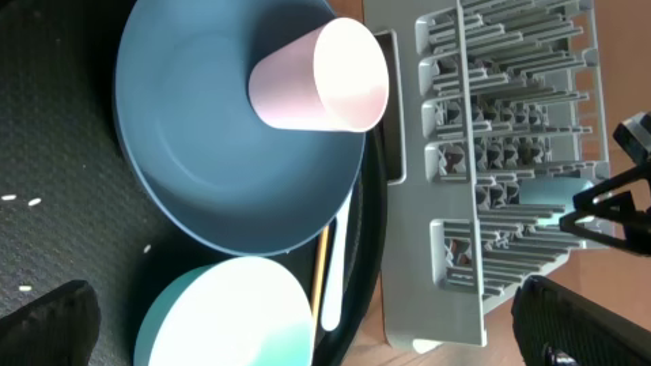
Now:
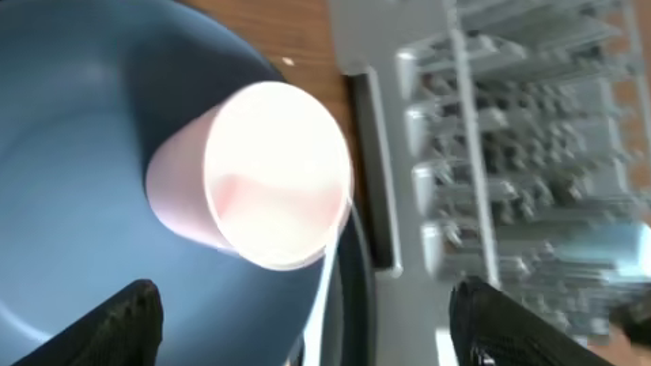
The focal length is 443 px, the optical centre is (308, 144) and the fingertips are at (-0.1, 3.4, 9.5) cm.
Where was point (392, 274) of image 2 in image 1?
[399, 182]
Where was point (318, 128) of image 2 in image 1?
[371, 53]
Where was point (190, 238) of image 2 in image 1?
[274, 126]
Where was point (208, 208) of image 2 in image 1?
[315, 88]
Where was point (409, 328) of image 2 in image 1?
[409, 223]
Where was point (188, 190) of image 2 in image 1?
[296, 81]
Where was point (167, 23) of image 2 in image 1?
out of view
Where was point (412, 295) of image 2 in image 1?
[412, 196]
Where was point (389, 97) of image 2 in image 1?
[406, 52]
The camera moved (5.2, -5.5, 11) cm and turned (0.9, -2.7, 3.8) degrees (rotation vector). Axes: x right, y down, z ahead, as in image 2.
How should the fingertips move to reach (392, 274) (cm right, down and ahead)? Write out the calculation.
Same point in image 1: (399, 182)
Lens distortion: small
With the camera's turn undone = (399, 182) rotated by (-0.9, 2.7, -3.8) degrees = (424, 183)
Shift in y = 183 − 274 = -91 px
Pixels from centre = 183 − 144 = 39 px
Depth = (focal length × move down − pixels from centre × move ahead) ÷ shift = (443 × (-5.5) − 39 × 11) ÷ (-91) = (-2436.5 − 429) ÷ (-91) = -2865.5 ÷ (-91) = 31.5 cm
Right of the camera = (x − centre x) × depth ÷ focal length = (392 − 308) × 31.5 ÷ 443 = 6.0 cm
Down from the camera = (y − centre y) × depth ÷ focal length = (274 − 144) × 31.5 ÷ 443 = 9.2 cm
From the fingertips = (right, down, depth) − fingertips = (6.0, 9.2, 31.5) − (-0.1, 3.4, 9.5) = (6.1, 5.8, 22.0) cm
Between the fingers? no
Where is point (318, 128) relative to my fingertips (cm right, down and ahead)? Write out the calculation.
Same point in image 1: (371, 53)
Lens distortion: small
With the camera's turn undone = (371, 53) rotated by (-0.9, 2.7, -3.8) degrees = (386, 55)
Shift in y = 55 − 128 = -73 px
Pixels from centre = 55 − 144 = -89 px
Depth = (focal length × move down − pixels from centre × move ahead) ÷ shift = (443 × (-5.5) − (-89) × 11) ÷ (-73) = (-2436.5 − (-979)) ÷ (-73) = -1457.5 ÷ (-73) = 20.0 cm
Right of the camera = (x − centre x) × depth ÷ focal length = (318 − 308) × 20.0 ÷ 443 = 0.5 cm
Down from the camera = (y − centre y) × depth ÷ focal length = (128 − 144) × 20.0 ÷ 443 = -0.7 cm
From the fingertips = (right, down, depth) − fingertips = (0.5, -0.7, 20.0) − (-0.1, 3.4, 9.5) = (0.6, -4.1, 10.5) cm
Between the fingers? no
